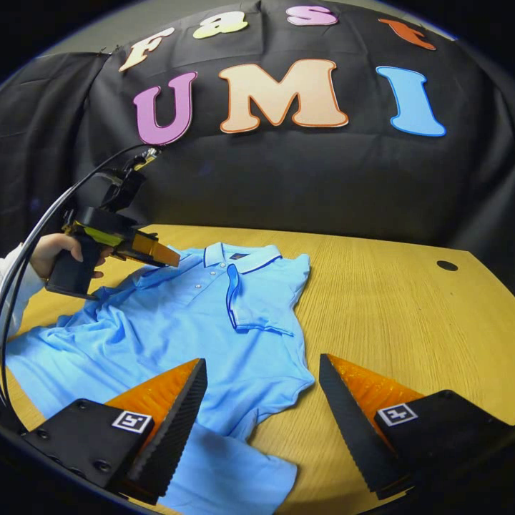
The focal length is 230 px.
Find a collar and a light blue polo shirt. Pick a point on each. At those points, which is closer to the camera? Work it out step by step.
Collar: at (262, 254), depth ≈ 47.5 cm
Light blue polo shirt: at (205, 308), depth ≈ 31.9 cm
Compare the depths: 31.9 < 47.5
Closer to the camera: light blue polo shirt
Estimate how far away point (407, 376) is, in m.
0.179
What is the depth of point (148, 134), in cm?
60.6
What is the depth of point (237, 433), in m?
0.141
